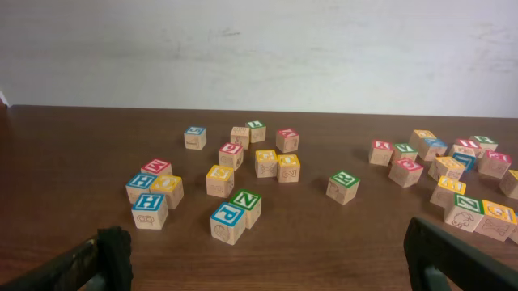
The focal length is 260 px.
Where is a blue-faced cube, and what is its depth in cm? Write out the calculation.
Pixel: (150, 211)
Edge pixels: (150, 193), (150, 229)
Apparent size = 229 - 193 = 36 px
Physical size: about 4.1 cm
Distance = focal length * physical size / apparent size = 260 * 4.1 / 36 = 29.6 cm
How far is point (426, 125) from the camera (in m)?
0.594
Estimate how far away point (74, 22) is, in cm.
52.1
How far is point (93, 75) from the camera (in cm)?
57.5
